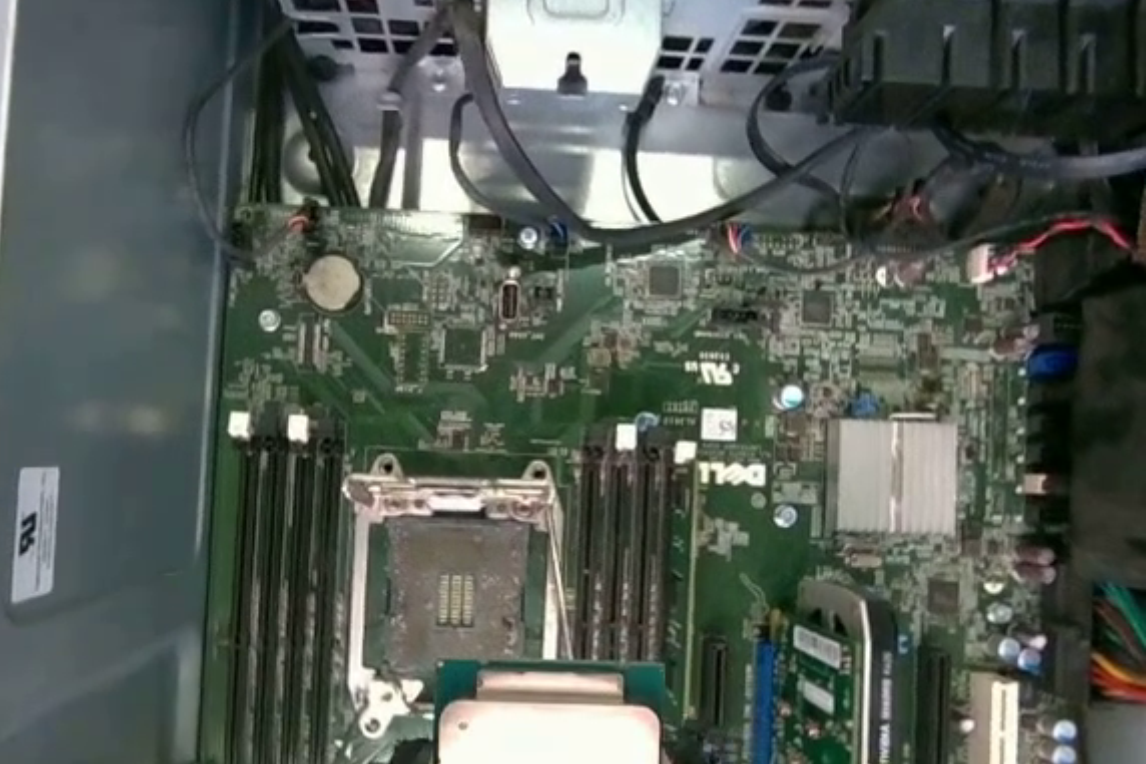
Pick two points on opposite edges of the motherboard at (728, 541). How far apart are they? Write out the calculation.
True size ≈ 30.7 cm
Edge pixels: (212, 512), (1042, 559)
Size in pixels = sqrt((1042 - 212)^2 + (559 - 512)^2) = 831 px
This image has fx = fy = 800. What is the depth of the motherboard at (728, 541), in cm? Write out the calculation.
Distance from the camera = focal length * true size / size in pixels = 800 * 30.7 / 831 = 29.6 cm
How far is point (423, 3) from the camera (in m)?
0.273
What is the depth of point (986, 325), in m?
0.302
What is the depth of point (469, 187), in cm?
31.3
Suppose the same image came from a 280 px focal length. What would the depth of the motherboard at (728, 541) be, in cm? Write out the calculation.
Distance from the camera = focal length * true size / size in pixels = 280 * 30.7 / 831 = 10.3 cm
